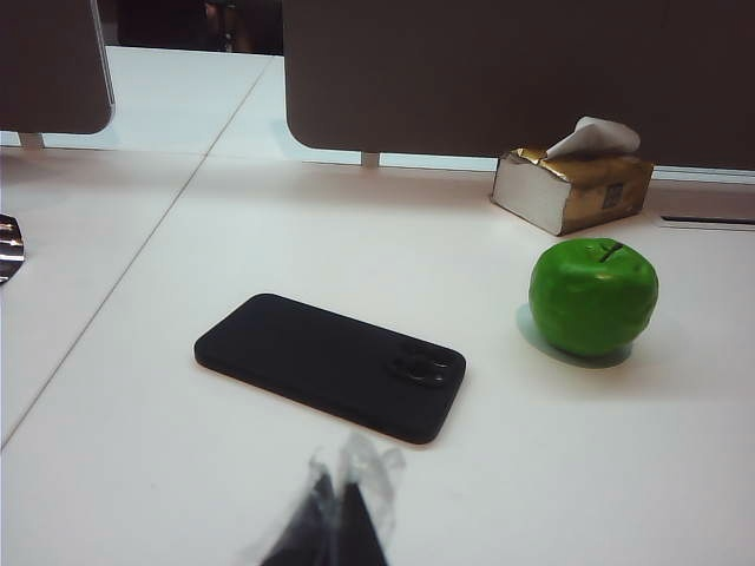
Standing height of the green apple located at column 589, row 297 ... 7.0 centimetres.
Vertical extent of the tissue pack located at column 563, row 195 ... 6.1 centimetres.
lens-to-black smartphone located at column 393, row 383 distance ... 31.9 centimetres.
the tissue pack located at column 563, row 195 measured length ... 16.1 centimetres.
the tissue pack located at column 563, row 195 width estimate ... 8.2 centimetres.
